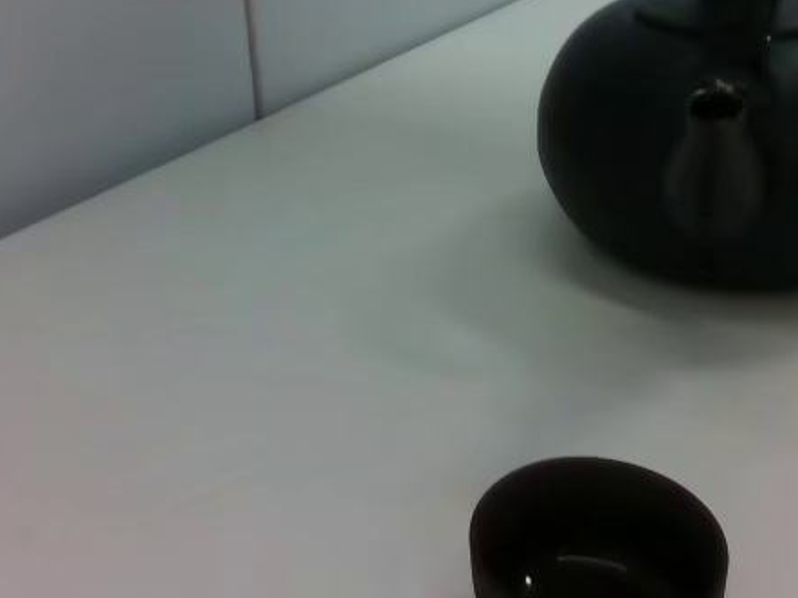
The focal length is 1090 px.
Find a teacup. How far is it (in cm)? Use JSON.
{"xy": [600, 526], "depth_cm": 24.4}
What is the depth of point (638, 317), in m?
0.35
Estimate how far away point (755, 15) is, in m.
0.33
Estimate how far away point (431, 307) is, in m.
0.37
